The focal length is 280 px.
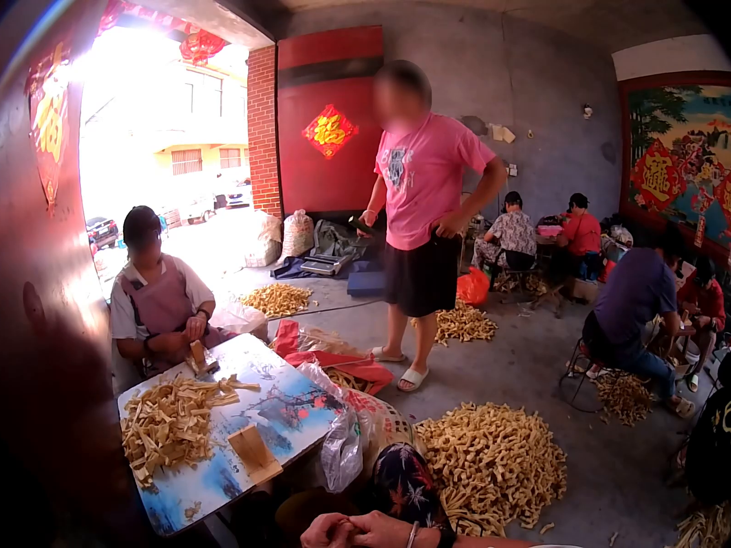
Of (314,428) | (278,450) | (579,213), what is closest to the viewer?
(278,450)

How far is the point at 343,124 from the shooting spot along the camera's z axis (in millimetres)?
2611

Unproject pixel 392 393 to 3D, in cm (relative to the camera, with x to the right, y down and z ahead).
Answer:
(12.7, 56.9, 126.2)

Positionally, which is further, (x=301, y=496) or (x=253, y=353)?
(x=253, y=353)

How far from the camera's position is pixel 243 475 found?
0.44 metres

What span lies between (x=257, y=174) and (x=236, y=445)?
2.99m

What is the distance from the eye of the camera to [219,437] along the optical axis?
0.53 meters

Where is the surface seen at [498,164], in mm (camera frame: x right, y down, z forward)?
(465, -398, 864)

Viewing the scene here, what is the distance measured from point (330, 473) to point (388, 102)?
1119 millimetres

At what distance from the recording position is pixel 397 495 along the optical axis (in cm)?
44.2

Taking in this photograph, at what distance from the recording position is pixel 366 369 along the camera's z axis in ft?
4.09

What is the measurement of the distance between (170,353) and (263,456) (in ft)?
1.92

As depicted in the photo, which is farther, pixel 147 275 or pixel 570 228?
pixel 570 228

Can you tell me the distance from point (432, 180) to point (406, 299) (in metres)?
0.48

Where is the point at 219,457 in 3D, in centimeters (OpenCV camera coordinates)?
(-34.2, 40.9, 47.8)

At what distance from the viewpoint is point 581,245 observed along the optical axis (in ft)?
5.67

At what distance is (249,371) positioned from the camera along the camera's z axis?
0.78 meters

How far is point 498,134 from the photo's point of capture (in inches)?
97.48

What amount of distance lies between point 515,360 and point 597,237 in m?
1.40

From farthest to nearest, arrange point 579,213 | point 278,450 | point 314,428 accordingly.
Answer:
1. point 579,213
2. point 314,428
3. point 278,450

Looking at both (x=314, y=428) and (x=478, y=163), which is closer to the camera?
(x=314, y=428)

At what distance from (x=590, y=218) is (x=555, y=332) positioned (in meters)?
1.02

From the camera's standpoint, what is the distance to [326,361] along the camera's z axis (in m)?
1.17
